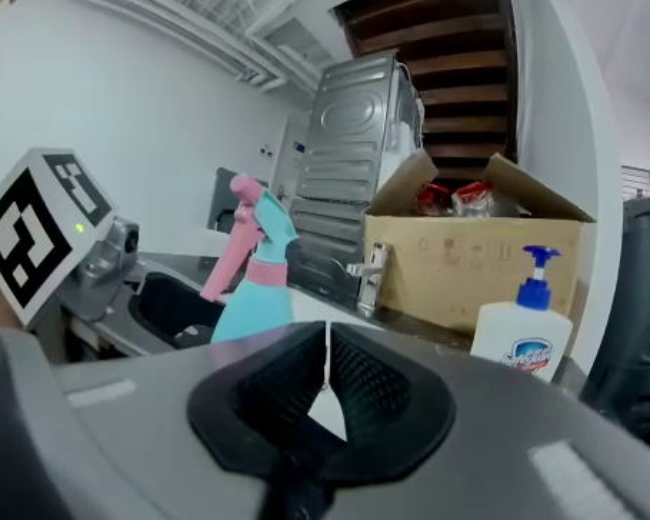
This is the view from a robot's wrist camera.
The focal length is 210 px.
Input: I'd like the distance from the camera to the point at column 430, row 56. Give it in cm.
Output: 110.8 cm
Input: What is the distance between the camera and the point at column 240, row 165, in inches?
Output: 86.5 in
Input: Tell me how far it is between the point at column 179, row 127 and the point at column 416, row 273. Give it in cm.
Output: 232.7 cm
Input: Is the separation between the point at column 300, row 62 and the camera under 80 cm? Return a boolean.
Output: false
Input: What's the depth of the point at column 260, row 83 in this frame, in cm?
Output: 191.0 cm
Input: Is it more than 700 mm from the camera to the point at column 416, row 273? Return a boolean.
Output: false
